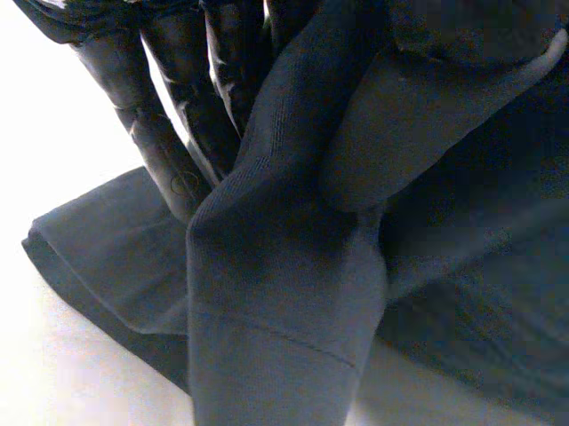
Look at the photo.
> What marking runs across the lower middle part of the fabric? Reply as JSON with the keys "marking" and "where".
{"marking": "a thin seam-like line", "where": "across the lower middle part of the fabric"}
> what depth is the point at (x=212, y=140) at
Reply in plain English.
144 mm.
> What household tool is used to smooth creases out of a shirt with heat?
An iron
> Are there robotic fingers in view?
Yes, at the top.
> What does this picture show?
A black robotic hand reaches over dark, folded fabric lying on a pale surface.
